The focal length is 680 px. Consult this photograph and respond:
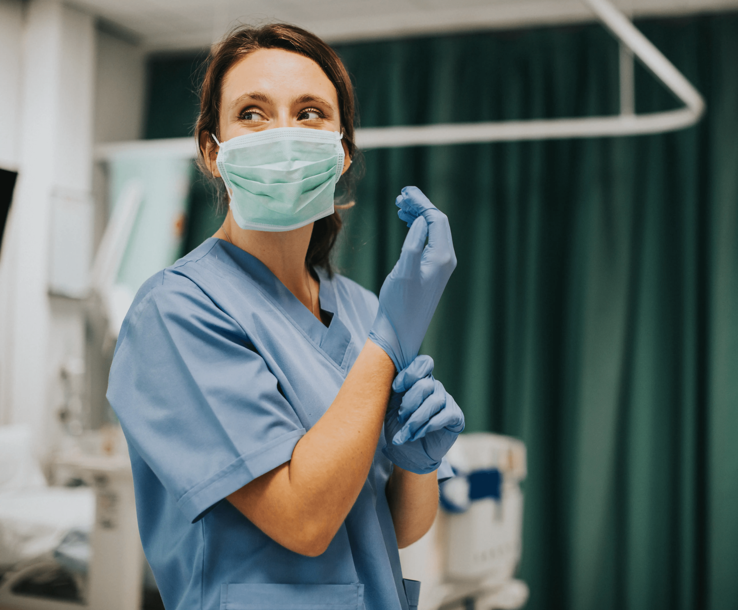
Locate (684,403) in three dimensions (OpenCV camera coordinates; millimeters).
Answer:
(1317, 410, 2859)

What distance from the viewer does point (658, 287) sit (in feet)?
9.64

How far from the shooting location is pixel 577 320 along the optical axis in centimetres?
300

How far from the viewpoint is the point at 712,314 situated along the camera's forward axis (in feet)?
9.30

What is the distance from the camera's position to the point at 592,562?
291 centimetres

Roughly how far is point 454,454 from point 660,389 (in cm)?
119

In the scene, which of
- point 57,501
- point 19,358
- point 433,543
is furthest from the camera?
point 19,358

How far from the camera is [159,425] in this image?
0.70 m

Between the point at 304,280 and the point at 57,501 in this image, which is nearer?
the point at 304,280

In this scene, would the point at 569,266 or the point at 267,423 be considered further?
the point at 569,266

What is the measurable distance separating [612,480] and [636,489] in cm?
10

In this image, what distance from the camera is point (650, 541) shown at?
2865mm

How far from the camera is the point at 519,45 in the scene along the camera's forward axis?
316 centimetres

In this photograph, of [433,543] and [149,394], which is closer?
[149,394]

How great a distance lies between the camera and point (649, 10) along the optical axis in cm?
299

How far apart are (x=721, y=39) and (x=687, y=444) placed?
5.62ft

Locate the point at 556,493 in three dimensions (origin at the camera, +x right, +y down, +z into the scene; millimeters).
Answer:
(831, 833, 3031)

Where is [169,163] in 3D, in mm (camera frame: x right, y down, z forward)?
(-953, -679, 3277)

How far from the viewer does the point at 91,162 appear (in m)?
3.47

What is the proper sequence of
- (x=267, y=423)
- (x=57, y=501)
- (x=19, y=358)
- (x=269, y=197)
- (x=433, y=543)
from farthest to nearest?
(x=19, y=358) → (x=57, y=501) → (x=433, y=543) → (x=269, y=197) → (x=267, y=423)

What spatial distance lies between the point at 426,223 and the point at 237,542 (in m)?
0.40

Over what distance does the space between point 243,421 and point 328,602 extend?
0.71ft

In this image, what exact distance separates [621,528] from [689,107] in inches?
68.2
